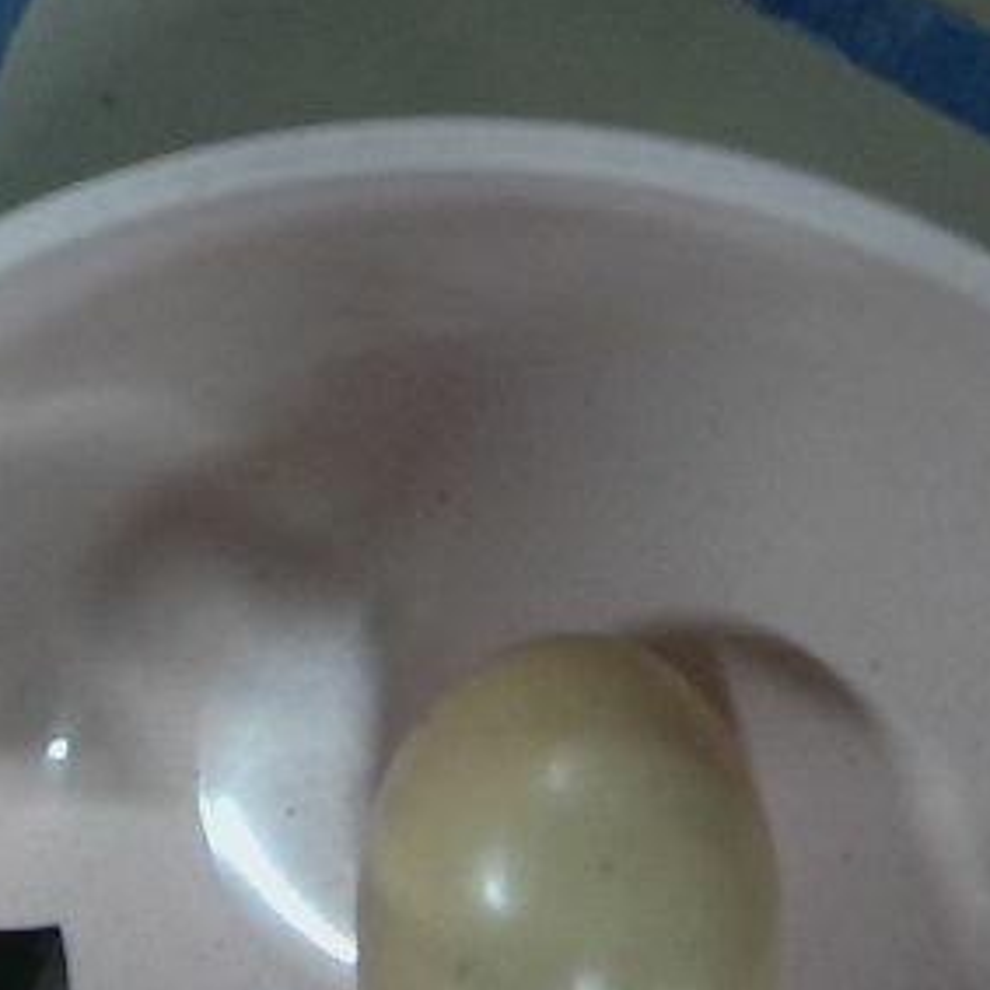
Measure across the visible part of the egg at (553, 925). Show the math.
Actual span ≈ 4.1 cm
Endpoints: (358, 925), (778, 925)
Span in the image = 778 - 358 = 420 px
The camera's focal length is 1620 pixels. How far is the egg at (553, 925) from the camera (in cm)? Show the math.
Distance from the camera = focal length * actual span / span in the image = 1620 * 4.1 / 420 = 15.8 cm
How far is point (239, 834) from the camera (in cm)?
17.9
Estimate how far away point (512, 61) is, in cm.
17.3
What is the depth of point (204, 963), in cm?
17.9
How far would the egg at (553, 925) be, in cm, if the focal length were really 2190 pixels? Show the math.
Distance from the camera = focal length * actual span / span in the image = 2190 * 4.1 / 420 = 21.4 cm
